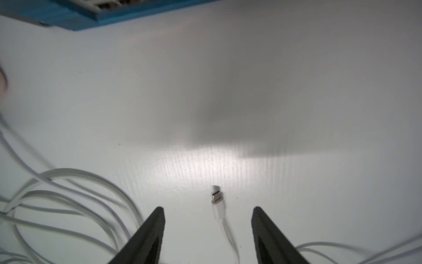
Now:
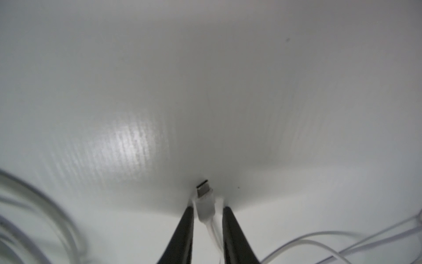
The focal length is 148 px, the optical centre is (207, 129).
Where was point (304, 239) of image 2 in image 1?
[306, 247]
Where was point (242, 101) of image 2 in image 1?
[229, 144]
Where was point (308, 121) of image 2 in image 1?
[274, 152]
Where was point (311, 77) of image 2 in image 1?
[267, 129]
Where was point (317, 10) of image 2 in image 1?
[258, 99]
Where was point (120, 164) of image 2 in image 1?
[168, 181]
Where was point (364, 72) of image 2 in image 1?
[300, 123]
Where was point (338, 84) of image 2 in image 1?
[286, 130]
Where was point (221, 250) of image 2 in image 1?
[234, 246]
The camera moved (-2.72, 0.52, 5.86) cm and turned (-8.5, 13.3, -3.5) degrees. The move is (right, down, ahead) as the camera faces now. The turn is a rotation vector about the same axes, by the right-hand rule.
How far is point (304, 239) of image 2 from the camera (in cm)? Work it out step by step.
Match in image 1: (306, 247)
Lens distortion: small, but non-square pixels can throw off triangulation
Depth: about 12.5 cm
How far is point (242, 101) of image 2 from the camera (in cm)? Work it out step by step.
Match in image 1: (229, 144)
Lens distortion: small
Without the rotation = (229, 144) rotated by (8.5, -13.3, 3.5) degrees = (194, 122)
Parallax in x = 194 - 242 = -48 px
Pixels from centre = 194 - 207 = -13 px
Depth = (focal length * move right - pixels from centre * move ahead) / parallax = (148 * (-2.72) - (-13) * 5.86) / (-48) = (-402.56 - (-76.18)) / (-48) = -326.38 / (-48) = 6.8 cm
